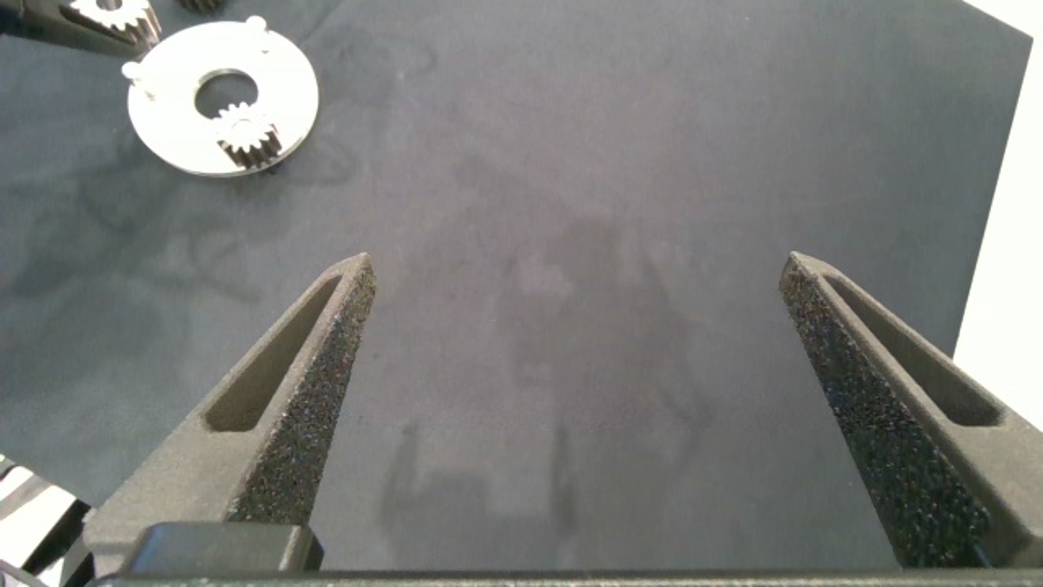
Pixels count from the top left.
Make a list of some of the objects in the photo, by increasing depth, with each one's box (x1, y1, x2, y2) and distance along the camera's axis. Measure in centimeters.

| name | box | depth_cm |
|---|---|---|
| small metal gear | [217, 103, 282, 168] | 38.5 |
| round metal plate | [124, 16, 319, 176] | 40.4 |

